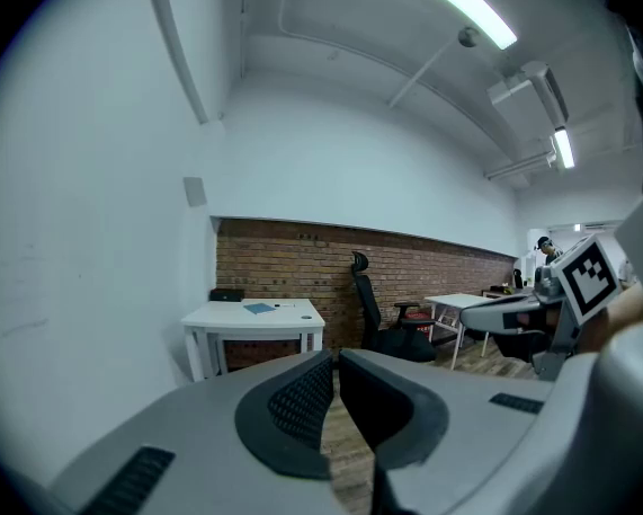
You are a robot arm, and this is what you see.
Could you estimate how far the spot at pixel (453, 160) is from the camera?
1.90 m
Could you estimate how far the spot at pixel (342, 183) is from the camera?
1.47 m
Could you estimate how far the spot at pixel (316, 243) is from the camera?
1.55 m
